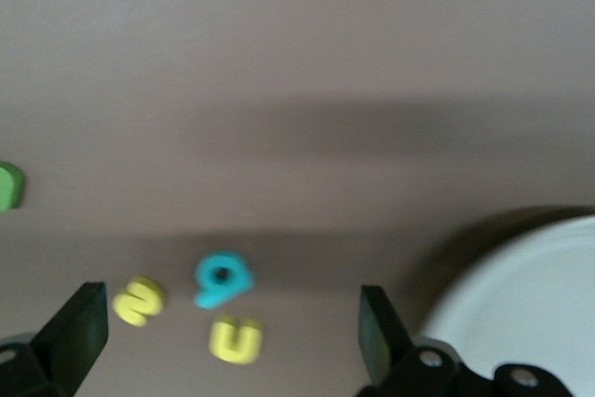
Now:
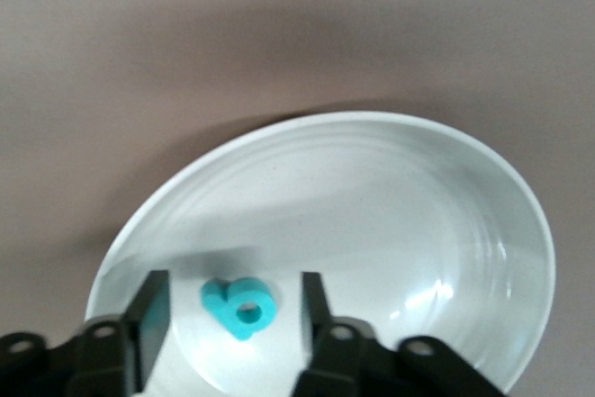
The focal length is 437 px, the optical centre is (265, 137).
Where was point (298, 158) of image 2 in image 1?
[594, 240]
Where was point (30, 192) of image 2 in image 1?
[388, 234]
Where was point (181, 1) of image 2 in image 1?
[531, 117]
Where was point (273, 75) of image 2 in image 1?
[581, 176]
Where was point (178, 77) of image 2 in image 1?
[514, 167]
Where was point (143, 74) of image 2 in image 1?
[491, 162]
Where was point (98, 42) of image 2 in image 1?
[468, 136]
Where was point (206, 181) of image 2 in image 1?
[528, 246]
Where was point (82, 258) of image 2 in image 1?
[405, 290]
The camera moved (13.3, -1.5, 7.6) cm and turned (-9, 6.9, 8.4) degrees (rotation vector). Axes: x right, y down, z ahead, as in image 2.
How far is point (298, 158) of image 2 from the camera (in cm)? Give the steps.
Match in image 1: (594, 240)
Lens distortion: small
With the camera's turn undone = (594, 240) rotated by (9, -6.9, -8.4) degrees = (519, 124)
Shift in x = 519 - 298 = 221 px
Pixels from centre = 519 - 265 = 254 px
Depth = (focal length × move right - pixels from centre × move ahead) / shift = (437 × 13.3 - 254 × 7.6) / 221 = (5812.1 - 1930.4) / 221 = 3881.7 / 221 = 17.6 cm
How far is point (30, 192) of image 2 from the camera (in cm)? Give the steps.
Match in image 1: (388, 234)
Lens distortion: small
With the camera's turn undone = (388, 234) rotated by (9, -6.9, -8.4) degrees = (338, 148)
Shift in x = 338 - 30 = 308 px
Pixels from centre = 338 - 265 = 73 px
Depth = (focal length × move right - pixels from centre × move ahead) / shift = (437 × 13.3 - 73 × 7.6) / 308 = (5812.1 - 554.8) / 308 = 5257.3 / 308 = 17.1 cm
